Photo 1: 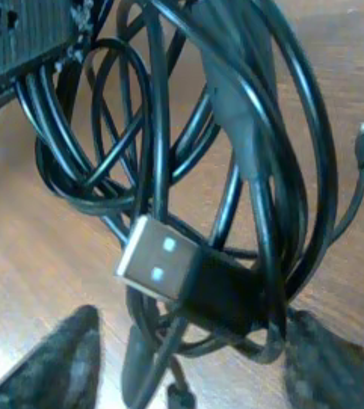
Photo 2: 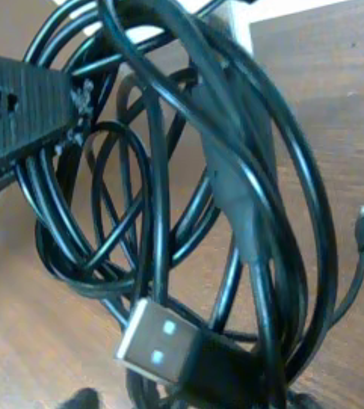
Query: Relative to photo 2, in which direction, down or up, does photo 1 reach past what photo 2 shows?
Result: down
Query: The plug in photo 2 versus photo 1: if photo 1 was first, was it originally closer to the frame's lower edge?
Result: no
